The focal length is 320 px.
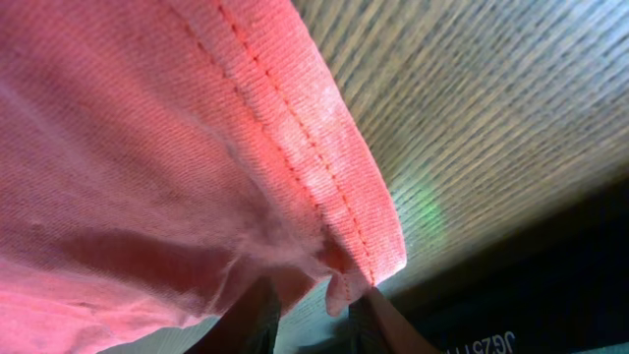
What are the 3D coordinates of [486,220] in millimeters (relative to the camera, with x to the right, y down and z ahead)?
(48, 12, 88)

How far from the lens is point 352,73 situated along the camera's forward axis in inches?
2.15

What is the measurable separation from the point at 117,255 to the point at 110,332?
0.087 m

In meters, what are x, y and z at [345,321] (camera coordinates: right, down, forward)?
(0.016, 0.070, 0.154)

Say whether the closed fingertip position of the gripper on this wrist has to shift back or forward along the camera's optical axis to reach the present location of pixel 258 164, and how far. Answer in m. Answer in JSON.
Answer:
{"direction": "back", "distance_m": 0.027}

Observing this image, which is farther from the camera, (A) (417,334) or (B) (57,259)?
(B) (57,259)

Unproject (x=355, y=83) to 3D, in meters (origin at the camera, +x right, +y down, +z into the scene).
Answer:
(0.008, -0.016, 0.056)

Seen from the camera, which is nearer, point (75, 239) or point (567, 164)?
point (567, 164)

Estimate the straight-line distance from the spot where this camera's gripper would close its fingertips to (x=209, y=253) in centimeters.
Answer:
3.5

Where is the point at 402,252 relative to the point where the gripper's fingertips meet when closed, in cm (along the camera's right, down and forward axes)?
(2.6, -1.3, -0.5)

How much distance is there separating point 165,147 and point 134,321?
0.389ft

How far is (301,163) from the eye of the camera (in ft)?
0.221

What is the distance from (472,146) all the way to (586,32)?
0.026 m

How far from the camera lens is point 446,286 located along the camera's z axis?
0.122m

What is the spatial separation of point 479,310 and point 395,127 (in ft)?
0.292

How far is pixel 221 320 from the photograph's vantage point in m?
0.066

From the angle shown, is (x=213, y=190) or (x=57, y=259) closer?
(x=213, y=190)

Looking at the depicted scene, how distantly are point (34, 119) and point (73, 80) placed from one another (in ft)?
0.049

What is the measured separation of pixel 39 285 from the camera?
4.63 inches

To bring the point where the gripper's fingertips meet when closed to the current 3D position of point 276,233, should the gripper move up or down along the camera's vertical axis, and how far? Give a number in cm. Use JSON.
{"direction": "up", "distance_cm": 1.9}

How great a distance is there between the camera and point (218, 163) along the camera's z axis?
7.0 cm

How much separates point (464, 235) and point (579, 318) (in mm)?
35

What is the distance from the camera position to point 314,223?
0.077 meters

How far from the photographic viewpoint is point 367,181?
72mm

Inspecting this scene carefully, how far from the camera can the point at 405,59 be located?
53mm
